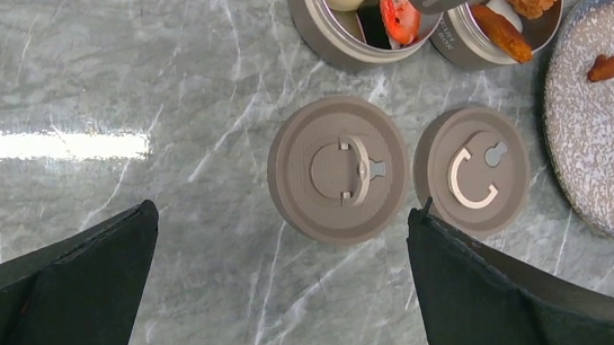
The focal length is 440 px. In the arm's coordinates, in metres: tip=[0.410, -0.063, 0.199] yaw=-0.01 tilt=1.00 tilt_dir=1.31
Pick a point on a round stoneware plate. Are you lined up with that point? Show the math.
Round stoneware plate: pixel (601, 127)
Spot straight below the gripper: (200, 205)
Gap right in the picture ≈ 0.405 m
Gap up in the picture ≈ 0.082 m
Picture right, in the arm's axes = (cos(yaw), sin(yaw)) = (cos(-0.01), sin(-0.01)) = (1.000, -0.010)
Picture up, in the arm's axes = (-sin(yaw), cos(yaw)) = (0.010, 1.000)
Move = gap right × picture right + gap up × picture up = 0.405 × (1.000, -0.010) + 0.082 × (0.010, 1.000) = (0.406, 0.078) m
New position = tip + move = (0.410, -0.063) + (0.406, 0.078) = (0.816, 0.015) m
Distance to move = √(0.406² + 0.078²) = 0.413 m
Lined up (within 0.02 m)? 0.413 ≥ 0.02, so no
